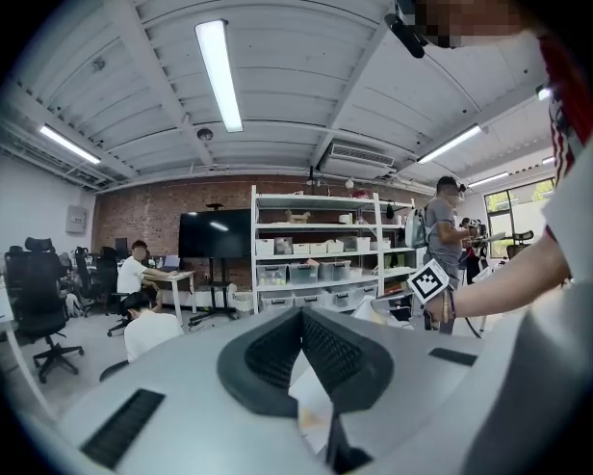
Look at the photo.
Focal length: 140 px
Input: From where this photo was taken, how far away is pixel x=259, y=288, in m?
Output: 1.85 m.
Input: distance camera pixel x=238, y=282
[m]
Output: 2.39 m.
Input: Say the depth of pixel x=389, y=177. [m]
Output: 2.75 m.
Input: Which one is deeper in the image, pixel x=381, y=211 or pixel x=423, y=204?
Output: Pixel x=423, y=204.
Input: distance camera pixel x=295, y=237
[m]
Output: 2.55 m.
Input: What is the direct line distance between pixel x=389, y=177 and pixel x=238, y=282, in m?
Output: 3.75 m.
